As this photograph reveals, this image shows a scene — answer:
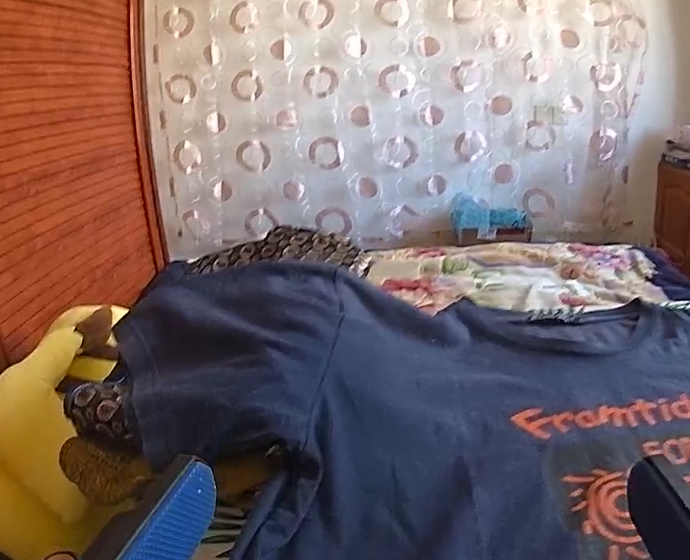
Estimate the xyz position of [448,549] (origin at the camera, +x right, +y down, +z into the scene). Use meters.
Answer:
(0.053, 0.146, 0.236)

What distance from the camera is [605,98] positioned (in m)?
1.90

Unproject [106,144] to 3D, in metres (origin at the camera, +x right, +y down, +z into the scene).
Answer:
(-0.565, -0.322, 1.039)

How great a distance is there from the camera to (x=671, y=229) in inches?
75.75

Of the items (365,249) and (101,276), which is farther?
(365,249)

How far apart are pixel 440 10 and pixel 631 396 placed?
1.97 meters

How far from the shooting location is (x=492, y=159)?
2.07 meters

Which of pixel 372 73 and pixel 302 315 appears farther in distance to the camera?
pixel 372 73

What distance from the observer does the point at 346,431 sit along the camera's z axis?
0.32 meters

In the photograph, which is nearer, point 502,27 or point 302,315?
point 302,315

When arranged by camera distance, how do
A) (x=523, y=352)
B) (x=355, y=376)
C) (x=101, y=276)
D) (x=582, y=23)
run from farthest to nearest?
(x=582, y=23) > (x=101, y=276) > (x=523, y=352) > (x=355, y=376)

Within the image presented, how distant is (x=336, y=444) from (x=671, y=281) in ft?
4.28

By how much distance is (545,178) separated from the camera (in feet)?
6.75

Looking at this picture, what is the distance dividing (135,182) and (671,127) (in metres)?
2.23

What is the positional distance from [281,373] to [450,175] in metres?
1.94

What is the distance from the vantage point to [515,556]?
223 mm

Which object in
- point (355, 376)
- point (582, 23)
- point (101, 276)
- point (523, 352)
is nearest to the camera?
point (355, 376)

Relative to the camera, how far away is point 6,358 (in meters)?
0.68

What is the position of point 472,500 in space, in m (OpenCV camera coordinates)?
(0.074, 0.133, 0.271)

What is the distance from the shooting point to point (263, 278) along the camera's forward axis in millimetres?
421

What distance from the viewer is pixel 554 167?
203.6 cm

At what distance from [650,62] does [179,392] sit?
238.7 cm

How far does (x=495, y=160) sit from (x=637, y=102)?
751mm
